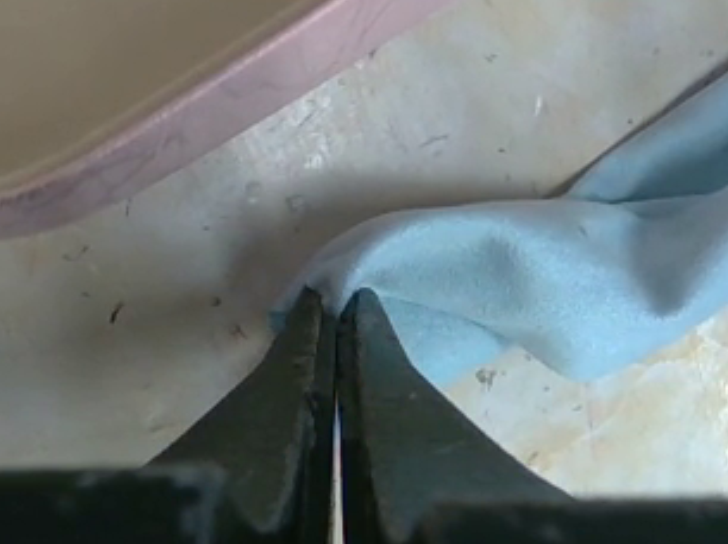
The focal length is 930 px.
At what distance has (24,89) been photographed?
0.417 ft

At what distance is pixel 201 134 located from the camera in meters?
0.088

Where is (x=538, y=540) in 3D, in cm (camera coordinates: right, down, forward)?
(0.6, 0.9, 3.4)

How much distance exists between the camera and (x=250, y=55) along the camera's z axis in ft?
0.282

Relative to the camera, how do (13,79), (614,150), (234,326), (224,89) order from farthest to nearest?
(614,150) > (234,326) > (13,79) > (224,89)

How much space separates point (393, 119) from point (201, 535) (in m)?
0.124

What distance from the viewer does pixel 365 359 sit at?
0.112 meters

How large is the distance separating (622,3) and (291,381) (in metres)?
0.106

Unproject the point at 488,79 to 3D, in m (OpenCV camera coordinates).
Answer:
(0.022, -0.034, 0.161)

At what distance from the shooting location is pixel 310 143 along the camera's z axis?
14.8 cm

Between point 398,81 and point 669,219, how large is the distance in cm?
5.7

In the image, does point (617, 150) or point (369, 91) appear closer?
point (369, 91)

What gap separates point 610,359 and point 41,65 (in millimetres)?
104

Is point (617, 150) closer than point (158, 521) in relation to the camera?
No

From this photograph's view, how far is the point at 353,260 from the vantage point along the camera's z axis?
0.453ft

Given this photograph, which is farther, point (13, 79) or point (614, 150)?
point (614, 150)

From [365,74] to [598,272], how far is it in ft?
0.165

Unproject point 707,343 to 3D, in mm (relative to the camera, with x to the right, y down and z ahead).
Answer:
(73, 15, 200)

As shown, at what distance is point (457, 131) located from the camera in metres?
0.160

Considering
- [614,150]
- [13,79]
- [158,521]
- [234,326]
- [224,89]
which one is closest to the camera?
[158,521]

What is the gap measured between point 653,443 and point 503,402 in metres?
0.042

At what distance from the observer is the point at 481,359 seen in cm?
16.8

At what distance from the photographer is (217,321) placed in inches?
5.83
